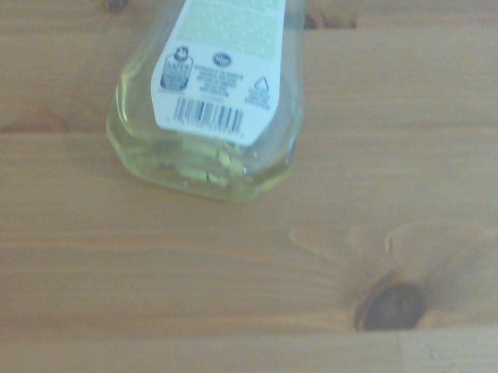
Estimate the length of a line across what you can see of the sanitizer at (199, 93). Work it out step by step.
Physical span ≈ 7.4 cm
Opposite edges: (116, 90), (302, 97)
Apparent span = √((302 - 116)² + (97 - 90)²) = 186 px
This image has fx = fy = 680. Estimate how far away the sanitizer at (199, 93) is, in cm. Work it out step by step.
Depth = focal length · physical span / apparent span = 680 · 7.4 / 186 = 27.1 cm
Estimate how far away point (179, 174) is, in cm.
27.8
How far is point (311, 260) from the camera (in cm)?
28.8
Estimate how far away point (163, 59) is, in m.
0.269
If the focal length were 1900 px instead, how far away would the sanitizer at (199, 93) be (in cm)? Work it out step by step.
Depth = focal length · physical span / apparent span = 1900 · 7.4 / 186 = 75.6 cm
